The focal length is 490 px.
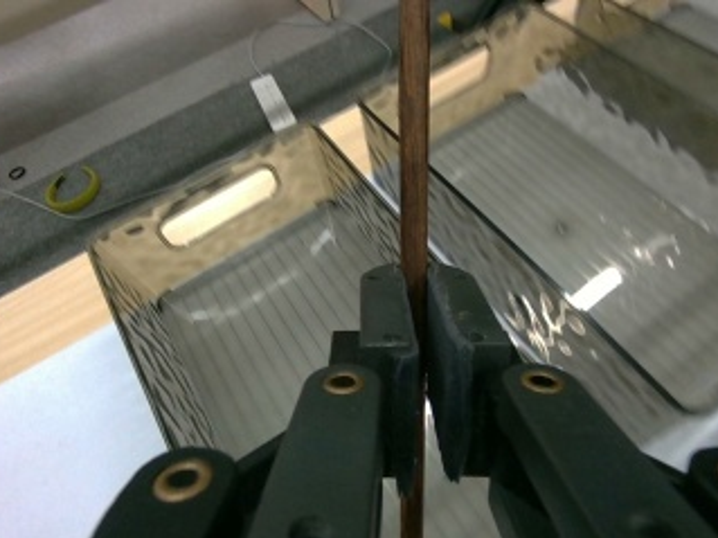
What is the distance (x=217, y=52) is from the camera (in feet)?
5.53

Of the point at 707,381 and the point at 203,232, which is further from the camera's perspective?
the point at 203,232

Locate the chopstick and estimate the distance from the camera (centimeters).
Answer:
(413,145), 9.3 centimeters

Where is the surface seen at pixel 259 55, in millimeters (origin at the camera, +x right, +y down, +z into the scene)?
(-331, -718, 1648)

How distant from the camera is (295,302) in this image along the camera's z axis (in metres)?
0.33

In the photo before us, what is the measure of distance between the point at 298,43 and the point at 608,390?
5.488ft

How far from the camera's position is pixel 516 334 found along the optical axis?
11.59 inches

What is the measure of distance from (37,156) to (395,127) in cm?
156.7

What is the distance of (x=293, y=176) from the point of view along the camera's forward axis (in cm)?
34.0

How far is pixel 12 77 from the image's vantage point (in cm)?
179.3

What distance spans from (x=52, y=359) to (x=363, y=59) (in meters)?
1.44

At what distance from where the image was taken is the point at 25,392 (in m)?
0.33

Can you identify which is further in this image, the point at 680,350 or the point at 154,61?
the point at 154,61

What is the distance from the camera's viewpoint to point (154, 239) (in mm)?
313

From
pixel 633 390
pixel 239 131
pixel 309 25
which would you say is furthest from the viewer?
pixel 309 25

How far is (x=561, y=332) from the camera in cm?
24.7

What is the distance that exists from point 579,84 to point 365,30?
1466mm

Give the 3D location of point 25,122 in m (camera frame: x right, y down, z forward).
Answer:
(-1.096, -0.483, 1.633)
